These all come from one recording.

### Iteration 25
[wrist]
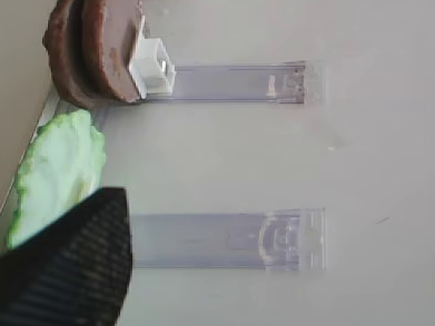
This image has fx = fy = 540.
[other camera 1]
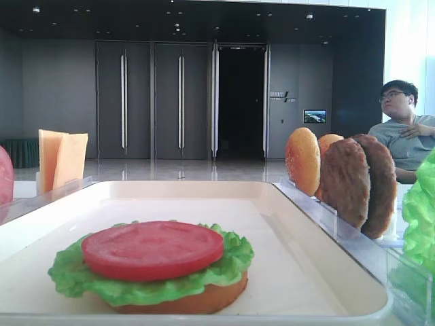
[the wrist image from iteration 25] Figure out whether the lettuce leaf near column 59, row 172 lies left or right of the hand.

left


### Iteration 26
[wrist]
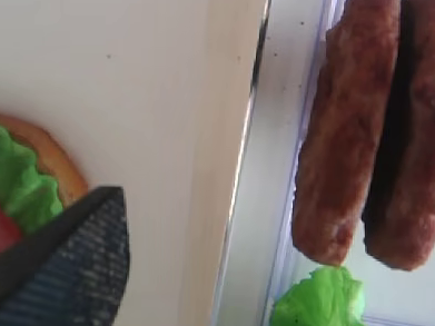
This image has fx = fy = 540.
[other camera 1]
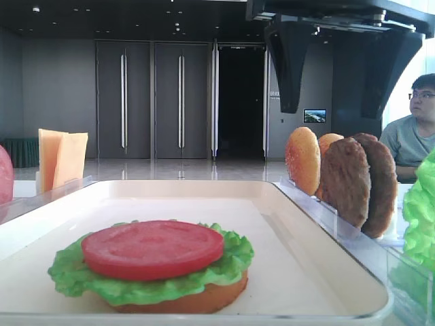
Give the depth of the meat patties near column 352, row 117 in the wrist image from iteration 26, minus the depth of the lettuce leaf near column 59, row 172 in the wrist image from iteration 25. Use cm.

-14.3

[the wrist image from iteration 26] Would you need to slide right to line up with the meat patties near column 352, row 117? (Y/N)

Y

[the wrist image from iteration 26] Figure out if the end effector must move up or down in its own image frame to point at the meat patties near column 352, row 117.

up

